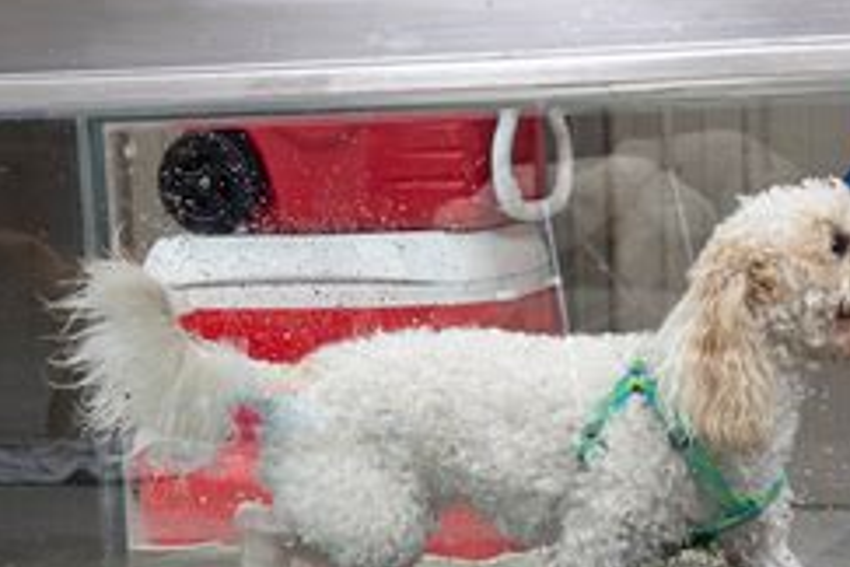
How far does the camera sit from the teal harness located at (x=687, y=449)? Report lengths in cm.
It's roughly 226.4 centimetres from the lens.
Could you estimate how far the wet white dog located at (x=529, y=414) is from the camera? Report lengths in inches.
Roughly 90.3 inches from the viewpoint.
